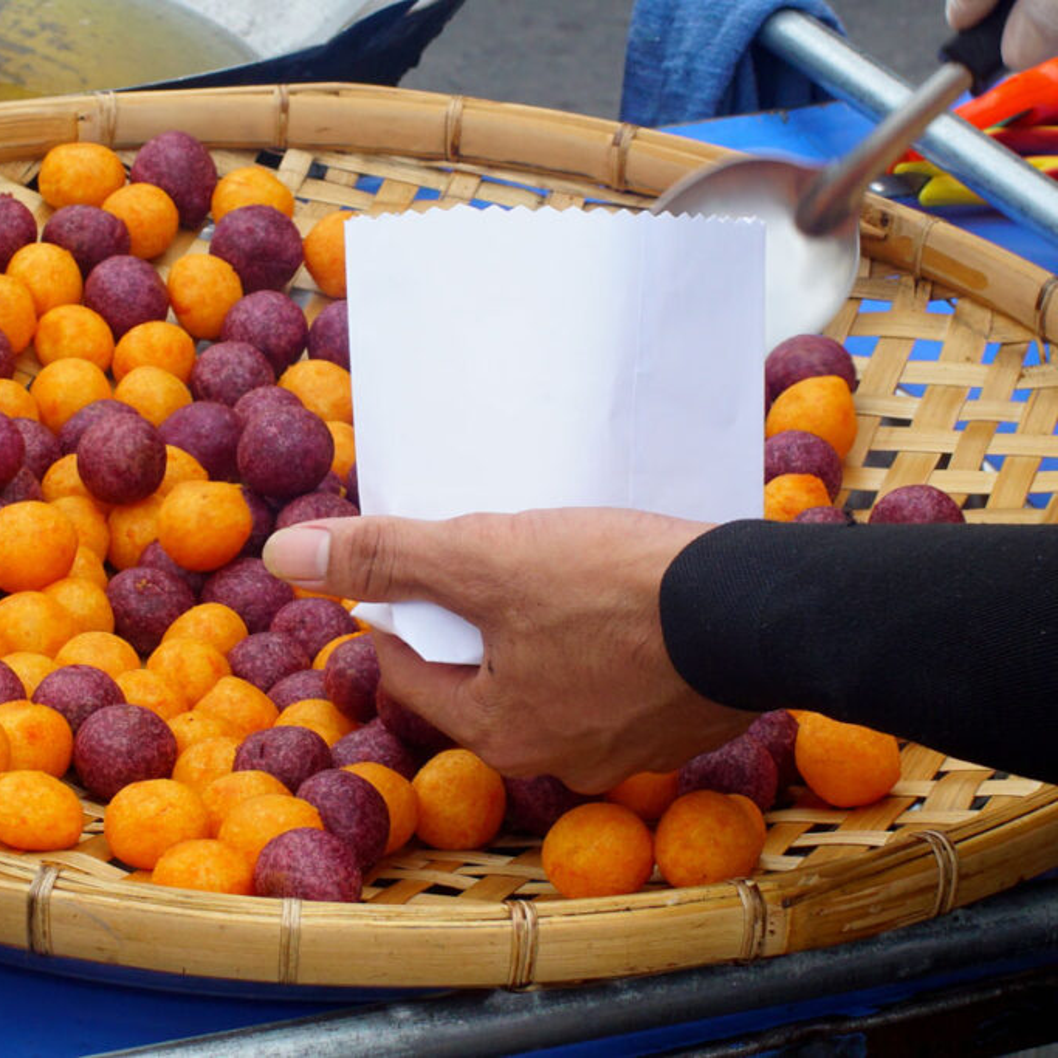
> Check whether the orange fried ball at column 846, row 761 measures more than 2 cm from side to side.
yes
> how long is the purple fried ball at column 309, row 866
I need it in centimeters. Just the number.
3.0
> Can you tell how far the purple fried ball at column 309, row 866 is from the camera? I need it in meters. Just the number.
0.629
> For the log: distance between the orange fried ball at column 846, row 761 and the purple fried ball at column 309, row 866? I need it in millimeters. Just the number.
175
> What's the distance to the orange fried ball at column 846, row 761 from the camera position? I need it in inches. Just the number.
26.9
